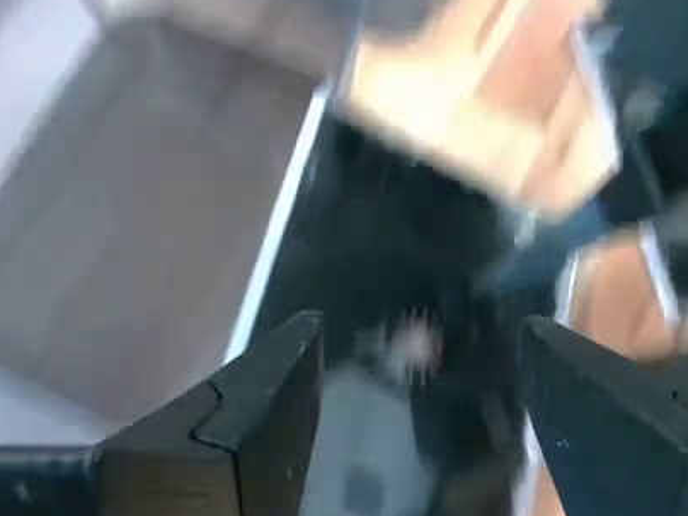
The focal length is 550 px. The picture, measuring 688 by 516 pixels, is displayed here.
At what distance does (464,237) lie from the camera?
0.771ft

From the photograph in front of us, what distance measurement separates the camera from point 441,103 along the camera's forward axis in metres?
0.250

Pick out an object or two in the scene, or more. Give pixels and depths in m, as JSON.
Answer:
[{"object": "dark jewel case", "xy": [395, 276], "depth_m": 0.232}]

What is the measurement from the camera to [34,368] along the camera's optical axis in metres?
0.229

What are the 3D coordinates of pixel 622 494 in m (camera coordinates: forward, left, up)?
(0.068, -0.035, -0.030)

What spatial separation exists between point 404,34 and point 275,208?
0.104 m

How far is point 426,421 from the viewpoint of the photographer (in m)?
0.218

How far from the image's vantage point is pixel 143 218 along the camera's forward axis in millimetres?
242

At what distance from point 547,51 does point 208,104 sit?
0.528ft

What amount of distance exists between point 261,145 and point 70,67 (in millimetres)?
95

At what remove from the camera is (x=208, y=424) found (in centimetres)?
6.5

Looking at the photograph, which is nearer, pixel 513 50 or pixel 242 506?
pixel 242 506

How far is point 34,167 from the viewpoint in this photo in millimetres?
247

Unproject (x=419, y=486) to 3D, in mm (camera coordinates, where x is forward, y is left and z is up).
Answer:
(213, -30, -88)

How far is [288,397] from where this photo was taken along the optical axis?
3.18 inches

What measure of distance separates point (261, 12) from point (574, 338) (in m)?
0.230

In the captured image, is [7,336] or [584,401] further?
[7,336]
